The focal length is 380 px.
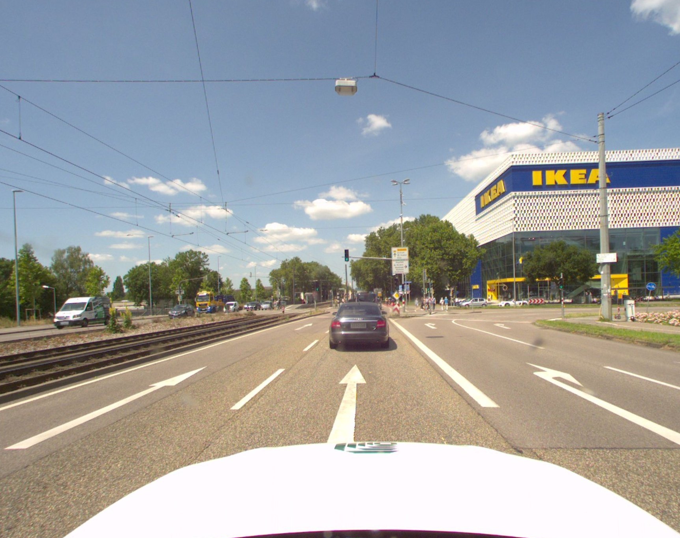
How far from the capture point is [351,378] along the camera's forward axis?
7206mm

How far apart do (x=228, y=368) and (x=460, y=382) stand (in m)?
5.11

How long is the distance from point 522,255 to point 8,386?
72.8 m

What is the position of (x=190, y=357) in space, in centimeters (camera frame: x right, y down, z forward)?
(-405, 239, 1058)

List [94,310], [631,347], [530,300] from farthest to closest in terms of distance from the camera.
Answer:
[530,300]
[94,310]
[631,347]

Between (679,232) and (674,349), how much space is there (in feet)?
259

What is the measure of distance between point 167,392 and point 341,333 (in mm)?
5227

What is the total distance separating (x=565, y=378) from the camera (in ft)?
21.8

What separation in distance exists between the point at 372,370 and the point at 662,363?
643 cm

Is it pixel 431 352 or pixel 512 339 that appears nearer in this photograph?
pixel 431 352

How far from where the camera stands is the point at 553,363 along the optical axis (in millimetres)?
8125

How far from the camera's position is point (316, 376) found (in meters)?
7.48

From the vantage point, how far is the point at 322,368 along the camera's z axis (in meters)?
8.38

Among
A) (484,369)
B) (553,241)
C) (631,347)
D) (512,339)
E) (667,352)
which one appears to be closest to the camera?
(484,369)

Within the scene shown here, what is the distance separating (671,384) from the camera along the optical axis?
19.8 feet

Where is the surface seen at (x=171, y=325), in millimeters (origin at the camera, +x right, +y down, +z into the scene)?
(-11611, 3934, 27132)

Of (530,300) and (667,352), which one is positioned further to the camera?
(530,300)

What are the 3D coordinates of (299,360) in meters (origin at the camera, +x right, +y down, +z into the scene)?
(-0.97, 2.24, 9.42)

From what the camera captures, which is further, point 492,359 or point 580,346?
point 580,346

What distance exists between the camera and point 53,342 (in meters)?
17.0

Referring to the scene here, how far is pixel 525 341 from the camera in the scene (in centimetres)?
1240

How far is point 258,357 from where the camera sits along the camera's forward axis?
10.3m

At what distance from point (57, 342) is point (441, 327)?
1739 cm
